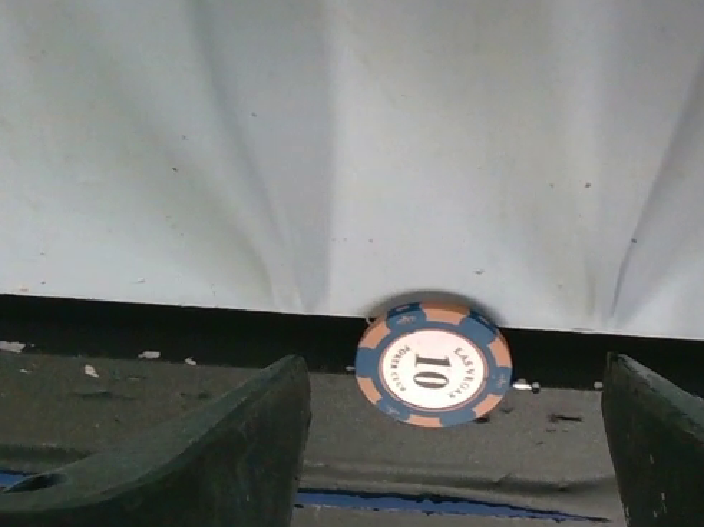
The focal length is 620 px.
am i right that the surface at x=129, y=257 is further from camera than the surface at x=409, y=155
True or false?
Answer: true
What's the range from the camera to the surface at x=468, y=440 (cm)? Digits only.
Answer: 17.5
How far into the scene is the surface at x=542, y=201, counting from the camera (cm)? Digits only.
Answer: 12.7
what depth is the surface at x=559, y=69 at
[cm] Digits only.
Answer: 11.0
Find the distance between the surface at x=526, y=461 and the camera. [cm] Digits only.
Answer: 17.8
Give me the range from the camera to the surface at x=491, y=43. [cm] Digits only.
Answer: 11.0
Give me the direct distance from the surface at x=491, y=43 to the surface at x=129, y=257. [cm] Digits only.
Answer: 9.6
